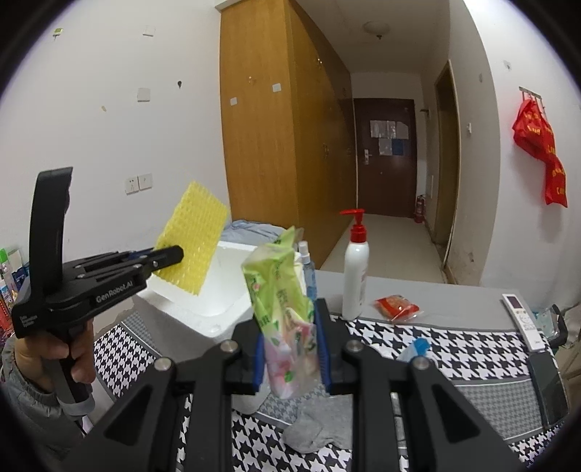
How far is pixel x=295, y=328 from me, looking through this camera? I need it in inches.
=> Estimated at 3.8 inches.
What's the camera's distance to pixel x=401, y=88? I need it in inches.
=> Roughly 102.9 inches from the viewpoint.
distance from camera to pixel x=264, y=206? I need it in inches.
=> Roughly 62.5 inches from the viewpoint.
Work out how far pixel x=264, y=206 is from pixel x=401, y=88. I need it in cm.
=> 322.6 centimetres or so.
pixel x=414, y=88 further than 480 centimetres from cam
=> No
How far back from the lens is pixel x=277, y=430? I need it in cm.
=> Its depth is about 20.4 centimetres.
